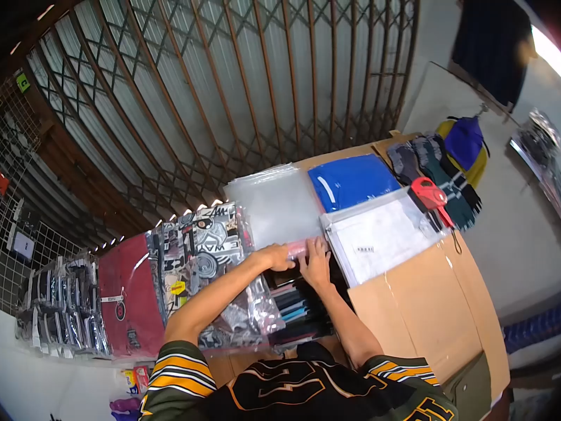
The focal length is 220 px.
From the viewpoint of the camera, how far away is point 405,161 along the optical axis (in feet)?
2.817

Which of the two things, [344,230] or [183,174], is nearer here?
[344,230]

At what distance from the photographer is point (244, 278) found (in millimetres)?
457

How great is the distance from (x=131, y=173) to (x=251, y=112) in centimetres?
102.1

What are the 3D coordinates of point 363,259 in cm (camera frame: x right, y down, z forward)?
(25.6, 14.8, 61.4)

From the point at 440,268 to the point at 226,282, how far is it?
65.4 cm

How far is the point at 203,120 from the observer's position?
1274 millimetres

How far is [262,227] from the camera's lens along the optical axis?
2.571 ft

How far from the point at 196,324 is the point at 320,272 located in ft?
1.214

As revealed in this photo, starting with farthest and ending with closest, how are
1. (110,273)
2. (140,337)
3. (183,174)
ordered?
1. (183,174)
2. (110,273)
3. (140,337)

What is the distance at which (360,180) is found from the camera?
2.857 feet

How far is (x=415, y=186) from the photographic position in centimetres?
68.4

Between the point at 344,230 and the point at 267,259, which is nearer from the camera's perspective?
the point at 267,259

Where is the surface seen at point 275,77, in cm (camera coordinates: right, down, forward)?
(-2.5, -90.7, 126.7)

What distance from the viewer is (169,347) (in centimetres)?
27.2

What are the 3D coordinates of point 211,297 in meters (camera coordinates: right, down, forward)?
(-0.142, 0.179, 0.402)

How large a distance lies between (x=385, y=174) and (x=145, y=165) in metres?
1.544

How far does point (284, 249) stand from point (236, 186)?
1.485 ft

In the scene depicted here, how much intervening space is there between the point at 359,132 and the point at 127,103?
6.005 ft

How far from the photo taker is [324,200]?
32.85 inches

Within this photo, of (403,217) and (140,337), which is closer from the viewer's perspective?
(140,337)

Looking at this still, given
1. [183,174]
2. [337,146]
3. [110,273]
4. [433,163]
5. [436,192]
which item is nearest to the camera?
[110,273]

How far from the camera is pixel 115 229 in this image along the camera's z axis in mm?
1779
